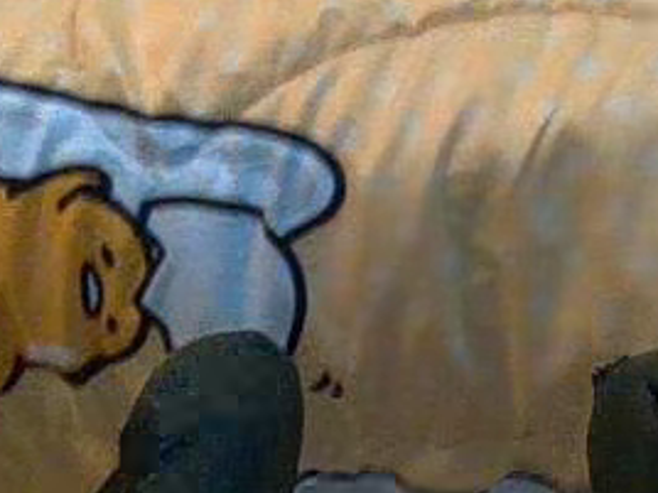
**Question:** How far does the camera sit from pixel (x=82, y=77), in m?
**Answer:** 0.460 m

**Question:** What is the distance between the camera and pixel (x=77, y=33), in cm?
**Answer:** 46.9 cm

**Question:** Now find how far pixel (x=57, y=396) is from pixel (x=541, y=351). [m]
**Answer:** 0.246 m

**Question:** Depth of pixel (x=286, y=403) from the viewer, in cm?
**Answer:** 8.9 cm

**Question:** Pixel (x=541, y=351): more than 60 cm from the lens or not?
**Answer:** no

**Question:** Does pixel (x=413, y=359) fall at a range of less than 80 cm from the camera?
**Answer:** yes

